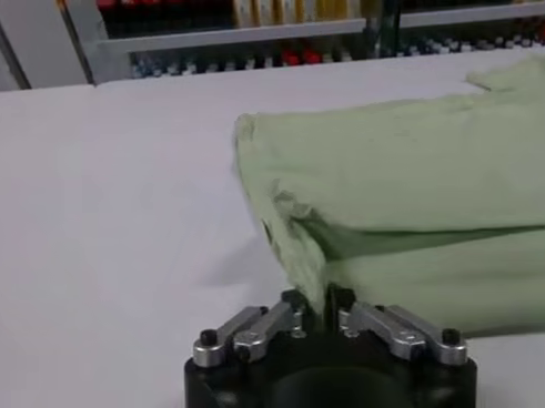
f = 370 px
**Compare the depth of the surface at (446, 39) and the clothes located at (440, 189); which is closer to the camera?
A: the surface at (446, 39)
B: the clothes located at (440, 189)**
B

**Pick the nearer of the surface at (64, 318) and the surface at (304, 203).
A: the surface at (64, 318)
B: the surface at (304, 203)**
A

**Of the surface at (76, 335) and the surface at (515, 389), which has the smaller depth?
A: the surface at (515, 389)
B: the surface at (76, 335)**
A

**Of the surface at (34, 378) and the surface at (124, 129), which has the smaller depth?
A: the surface at (124, 129)
B: the surface at (34, 378)**
B

**How far is it from the surface at (515, 389) over to the clothes located at (440, 189)?
A: 18.1 centimetres
B: 28.1 centimetres**
A

**dist the surface at (34, 378) to the surface at (64, 318)?
A: 4.0 centimetres
B: 11.2 centimetres
C: 6.7 centimetres
D: 2.4 centimetres**
A

